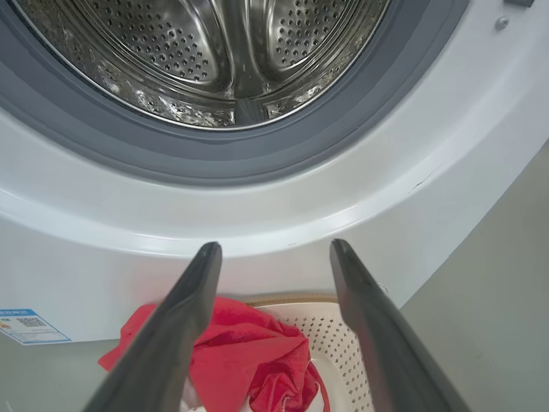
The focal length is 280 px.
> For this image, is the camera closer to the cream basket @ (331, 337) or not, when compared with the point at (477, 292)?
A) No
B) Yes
B
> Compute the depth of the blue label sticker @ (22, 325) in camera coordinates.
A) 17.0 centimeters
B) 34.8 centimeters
B
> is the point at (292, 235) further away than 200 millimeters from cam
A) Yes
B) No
A
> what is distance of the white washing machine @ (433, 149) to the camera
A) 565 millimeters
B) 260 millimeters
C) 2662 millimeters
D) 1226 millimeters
B
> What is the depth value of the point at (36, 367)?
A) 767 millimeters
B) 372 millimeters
B
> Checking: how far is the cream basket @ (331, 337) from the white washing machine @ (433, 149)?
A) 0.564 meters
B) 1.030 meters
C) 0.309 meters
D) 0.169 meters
C
